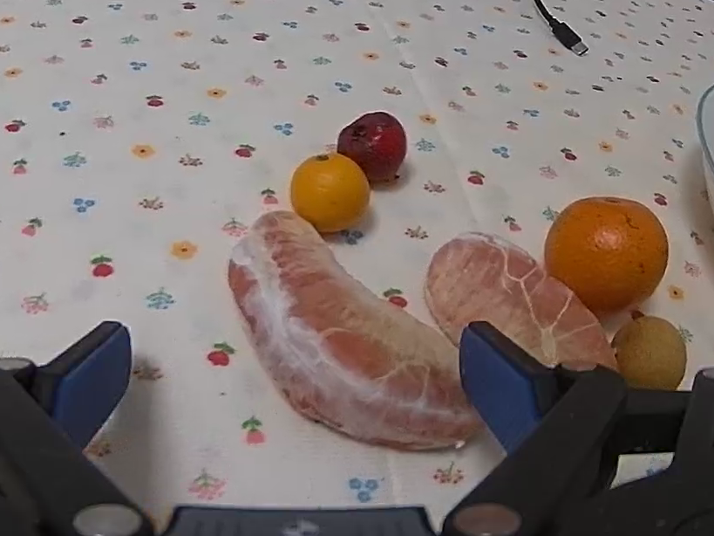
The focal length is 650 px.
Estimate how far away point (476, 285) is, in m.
0.18
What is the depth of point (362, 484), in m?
0.15
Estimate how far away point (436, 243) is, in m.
0.21
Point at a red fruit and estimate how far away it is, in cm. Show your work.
Location: (375, 140)
Edges: (353, 123), (400, 166)
Span in pixels = sqrt((400 - 353)^2 + (166 - 123)^2) = 64 px
True span: about 2.2 cm
Depth = focal length * true span / span in pixels = 650 * 2.2 / 64 = 22.3 cm
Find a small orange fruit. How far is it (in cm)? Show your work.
Location: (327, 183)
Edges: (299, 166), (362, 217)
Span in pixels = sqrt((362 - 299)^2 + (217 - 166)^2) = 81 px
True span: about 2.6 cm
Depth = focal length * true span / span in pixels = 650 * 2.6 / 81 = 20.9 cm
